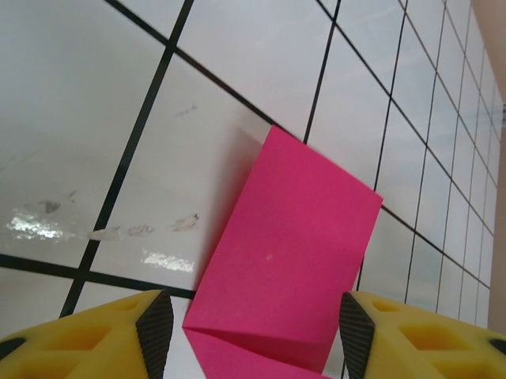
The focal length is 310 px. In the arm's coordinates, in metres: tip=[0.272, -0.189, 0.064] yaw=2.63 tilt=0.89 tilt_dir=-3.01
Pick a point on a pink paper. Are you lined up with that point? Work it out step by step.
Pink paper: pixel (262, 316)
Spot straight below the gripper: (164, 273)
Offset right in the picture ≈ 0.049 m
Offset up in the picture ≈ -0.028 m
Picture right, in the arm's axes = (cos(yaw), sin(yaw)) = (cos(2.63), sin(2.63)) = (-0.872, 0.490)
Picture up, in the arm's axes = (-sin(yaw), cos(yaw)) = (-0.490, -0.872)
Move = offset right · picture right + offset up · picture up = 0.049 · (-0.872, 0.490) + (-0.028) · (-0.490, -0.872) = (-0.029, 0.048) m
Goal = tip + move = (0.272, -0.189) + (-0.029, 0.048) = (0.243, -0.141) m
Length of the move = √((-0.029)² + 0.048²) = 0.056 m
Lined up (within 0.02 m)? 0.056 ≥ 0.02, so no
